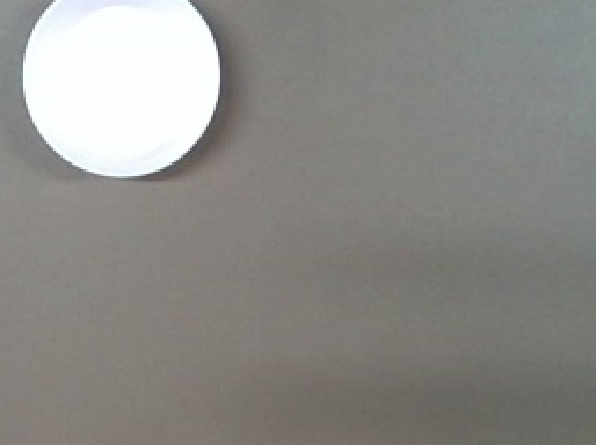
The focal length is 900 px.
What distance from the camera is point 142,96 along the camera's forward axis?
0.580 metres

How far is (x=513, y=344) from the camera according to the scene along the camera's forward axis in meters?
0.635

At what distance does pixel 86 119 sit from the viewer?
0.574m

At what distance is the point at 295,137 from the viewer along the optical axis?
0.605 metres

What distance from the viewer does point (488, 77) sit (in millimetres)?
619

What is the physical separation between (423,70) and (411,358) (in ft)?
0.621

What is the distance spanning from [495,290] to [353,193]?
0.116m

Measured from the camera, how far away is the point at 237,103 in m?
0.599

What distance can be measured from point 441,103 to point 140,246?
217 millimetres

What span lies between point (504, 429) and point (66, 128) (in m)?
0.360

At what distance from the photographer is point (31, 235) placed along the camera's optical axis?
585 mm

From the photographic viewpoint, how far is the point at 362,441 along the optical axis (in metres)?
0.626

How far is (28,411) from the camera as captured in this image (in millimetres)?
592

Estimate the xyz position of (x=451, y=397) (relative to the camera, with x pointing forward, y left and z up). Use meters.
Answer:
(0.632, -0.102, -0.120)

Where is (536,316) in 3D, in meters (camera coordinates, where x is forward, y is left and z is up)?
(0.635, -0.156, -0.065)

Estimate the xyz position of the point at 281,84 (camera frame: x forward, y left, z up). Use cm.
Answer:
(60.2, 1.3, 8.8)
